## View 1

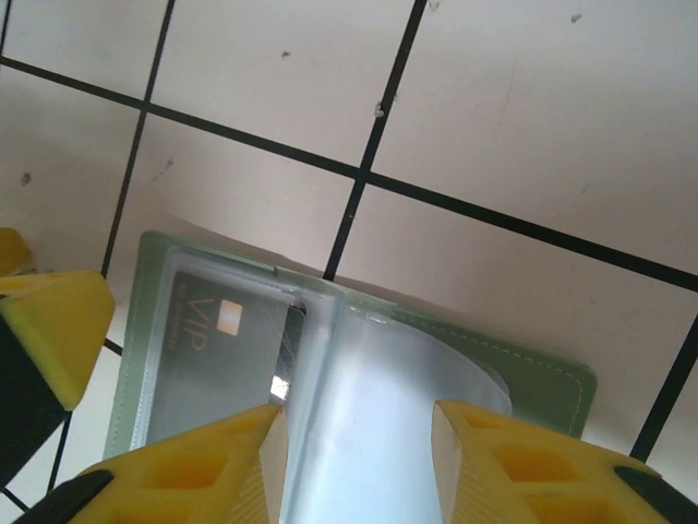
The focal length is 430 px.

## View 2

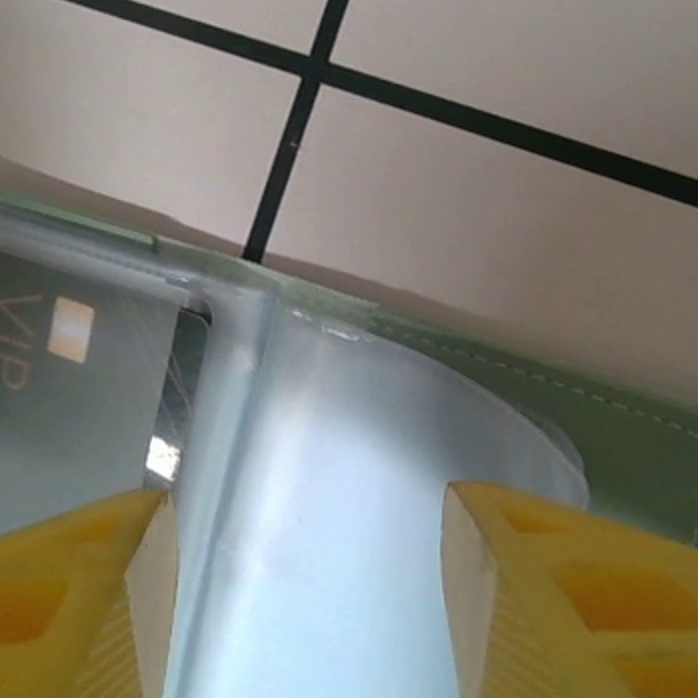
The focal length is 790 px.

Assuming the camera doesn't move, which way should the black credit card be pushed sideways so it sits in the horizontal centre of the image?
right
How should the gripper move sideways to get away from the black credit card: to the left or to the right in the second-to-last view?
right
